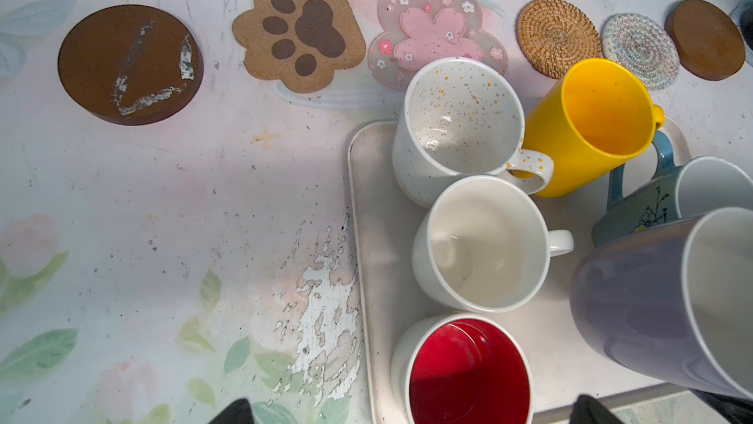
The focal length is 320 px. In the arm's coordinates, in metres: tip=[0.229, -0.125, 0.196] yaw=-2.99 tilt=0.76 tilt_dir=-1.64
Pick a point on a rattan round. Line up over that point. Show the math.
Rattan round: pixel (557, 35)
Where the gripper would land: (369, 341)
Error right in the picture ≈ 0.212 m
Error up in the picture ≈ 0.314 m
Picture right, in the arm's axes = (cos(yaw), sin(yaw)) = (cos(-2.99), sin(-2.99)) = (-0.989, -0.151)
Picture up, in the arm's axes = (-sin(yaw), cos(yaw)) = (0.151, -0.989)
Move = error right · picture right + error up · picture up = 0.212 · (-0.989, -0.151) + 0.314 · (0.151, -0.989) = (-0.162, -0.343) m
Goal = tip + move = (0.229, -0.125) + (-0.162, -0.343) = (0.067, -0.468) m
Length of the move = √((-0.162)² + (-0.343)²) = 0.379 m
Already lined up (within 0.02 m)? 0.379 ≥ 0.02, so no
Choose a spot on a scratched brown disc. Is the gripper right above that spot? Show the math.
Scratched brown disc: pixel (130, 63)
Where the gripper would land: (369, 341)
Error right in the picture ≈ -0.213 m
Error up in the picture ≈ 0.219 m
Picture right, in the arm's axes = (cos(yaw), sin(yaw)) = (cos(-2.99), sin(-2.99)) = (-0.989, -0.151)
Picture up, in the arm's axes = (-sin(yaw), cos(yaw)) = (0.151, -0.989)
Move = error right · picture right + error up · picture up = -0.213 · (-0.989, -0.151) + 0.219 · (0.151, -0.989) = (0.244, -0.184) m
Goal = tip + move = (0.229, -0.125) + (0.244, -0.184) = (0.473, -0.309) m
Length of the move = √(0.244² + (-0.184)²) = 0.306 m
Lined up (within 0.02 m)? 0.306 ≥ 0.02, so no
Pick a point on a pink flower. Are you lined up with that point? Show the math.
Pink flower: pixel (430, 33)
Where the gripper would land: (369, 341)
Error right in the picture ≈ 0.058 m
Error up in the picture ≈ 0.296 m
Picture right, in the arm's axes = (cos(yaw), sin(yaw)) = (cos(-2.99), sin(-2.99)) = (-0.989, -0.151)
Picture up, in the arm's axes = (-sin(yaw), cos(yaw)) = (0.151, -0.989)
Move = error right · picture right + error up · picture up = 0.058 · (-0.989, -0.151) + 0.296 · (0.151, -0.989) = (-0.013, -0.302) m
Goal = tip + move = (0.229, -0.125) + (-0.013, -0.302) = (0.216, -0.427) m
Length of the move = √((-0.013)² + (-0.302)²) = 0.302 m
Lined up (within 0.02 m)? 0.302 ≥ 0.02, so no
